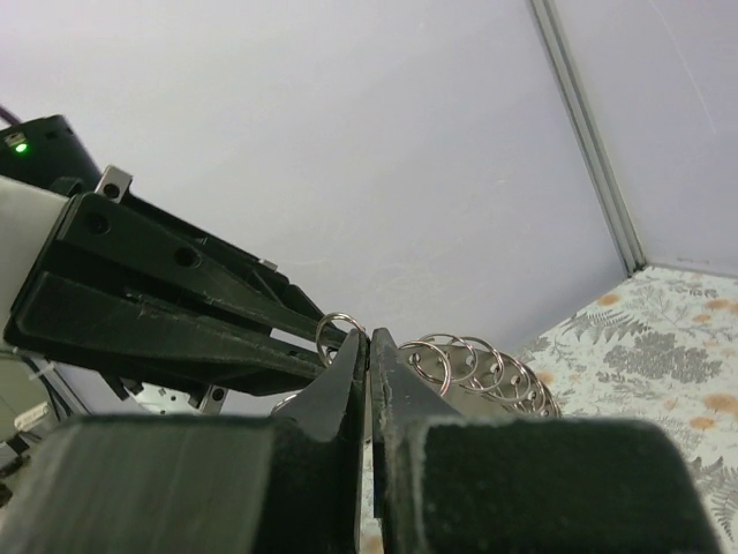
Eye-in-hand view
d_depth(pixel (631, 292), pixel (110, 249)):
65 centimeters
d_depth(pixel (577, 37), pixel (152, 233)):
60 centimeters
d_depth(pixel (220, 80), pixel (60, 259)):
54 centimeters
